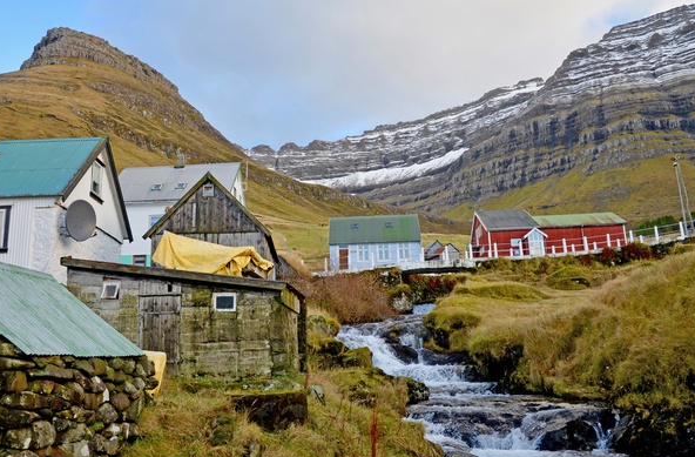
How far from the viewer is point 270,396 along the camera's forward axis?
14.0 metres

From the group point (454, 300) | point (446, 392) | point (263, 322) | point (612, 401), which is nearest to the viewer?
point (263, 322)

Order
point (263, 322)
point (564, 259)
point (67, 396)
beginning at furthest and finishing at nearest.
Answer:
point (564, 259) → point (263, 322) → point (67, 396)

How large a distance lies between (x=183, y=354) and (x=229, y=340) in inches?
52.8

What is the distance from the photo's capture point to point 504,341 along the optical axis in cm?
2804

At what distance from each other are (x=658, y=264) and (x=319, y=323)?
1669 cm

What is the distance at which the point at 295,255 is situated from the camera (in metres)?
62.9

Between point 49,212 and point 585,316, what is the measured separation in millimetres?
23119

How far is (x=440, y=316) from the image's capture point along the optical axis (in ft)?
116

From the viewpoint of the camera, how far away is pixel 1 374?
8.01 meters

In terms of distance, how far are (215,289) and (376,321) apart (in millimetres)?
28791

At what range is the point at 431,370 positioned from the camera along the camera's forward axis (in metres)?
29.5

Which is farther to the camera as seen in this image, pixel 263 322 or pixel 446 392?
pixel 446 392

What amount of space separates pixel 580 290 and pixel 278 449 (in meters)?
36.4

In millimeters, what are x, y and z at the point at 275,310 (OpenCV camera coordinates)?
(-2042, 2323, 16506)

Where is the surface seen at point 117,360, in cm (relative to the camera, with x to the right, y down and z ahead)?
(-442, 253, 1115)

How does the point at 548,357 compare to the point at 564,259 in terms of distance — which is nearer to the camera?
the point at 548,357

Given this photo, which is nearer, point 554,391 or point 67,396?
point 67,396

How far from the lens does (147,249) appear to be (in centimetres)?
4434

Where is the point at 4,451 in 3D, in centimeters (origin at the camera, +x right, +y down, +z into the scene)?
(-464, 301, 776)

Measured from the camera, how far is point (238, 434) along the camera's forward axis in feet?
39.2

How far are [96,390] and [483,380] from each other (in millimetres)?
21100

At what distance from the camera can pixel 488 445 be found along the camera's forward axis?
18.8 m
